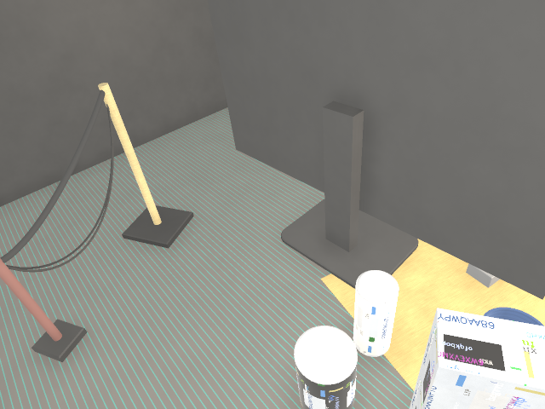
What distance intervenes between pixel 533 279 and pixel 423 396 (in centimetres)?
22.9

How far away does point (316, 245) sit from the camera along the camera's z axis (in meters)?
0.72

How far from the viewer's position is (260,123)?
2.426ft

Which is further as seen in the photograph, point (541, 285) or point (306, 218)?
point (306, 218)

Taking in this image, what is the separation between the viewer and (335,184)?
2.057 feet

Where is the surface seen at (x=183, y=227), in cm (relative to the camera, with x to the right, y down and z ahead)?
(-18.8, 4.8, 80.6)

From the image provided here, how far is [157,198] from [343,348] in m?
0.61

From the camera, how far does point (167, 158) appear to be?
1.05 m

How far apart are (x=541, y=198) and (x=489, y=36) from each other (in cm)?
18.5

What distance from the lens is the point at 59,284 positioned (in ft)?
2.38

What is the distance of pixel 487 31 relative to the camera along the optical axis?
0.38 meters

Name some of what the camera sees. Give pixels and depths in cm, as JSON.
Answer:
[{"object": "can", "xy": [326, 368], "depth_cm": 43.0}, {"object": "monitor", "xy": [397, 125], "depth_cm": 51.2}]

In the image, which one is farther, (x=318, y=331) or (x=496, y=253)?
(x=496, y=253)

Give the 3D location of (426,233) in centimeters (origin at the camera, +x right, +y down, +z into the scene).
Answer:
(23.1, 4.3, 57.2)

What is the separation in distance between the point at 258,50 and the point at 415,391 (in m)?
0.55

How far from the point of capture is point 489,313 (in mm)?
471

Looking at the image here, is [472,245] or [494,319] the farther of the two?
[472,245]

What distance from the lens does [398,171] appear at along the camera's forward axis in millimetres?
551
